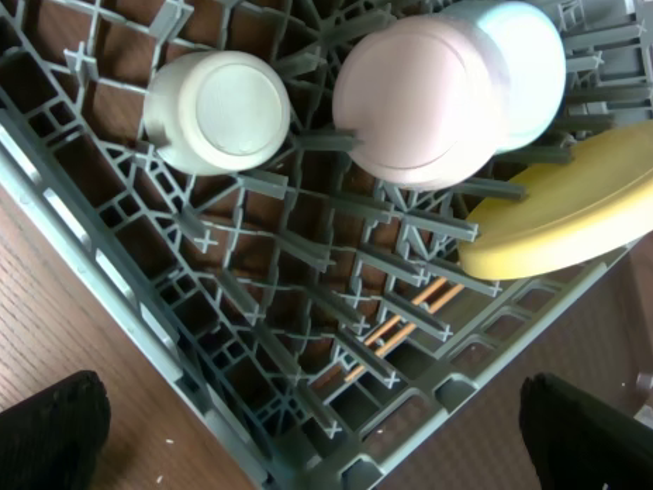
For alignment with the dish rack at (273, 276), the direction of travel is left.
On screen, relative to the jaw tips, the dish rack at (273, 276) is higher.
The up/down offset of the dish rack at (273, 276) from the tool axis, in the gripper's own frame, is 0.114 metres down.
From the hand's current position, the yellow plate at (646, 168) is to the right.
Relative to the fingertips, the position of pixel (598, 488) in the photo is lower.
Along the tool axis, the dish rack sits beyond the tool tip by 0.240 metres.
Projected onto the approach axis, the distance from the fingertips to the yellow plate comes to 0.192 metres.
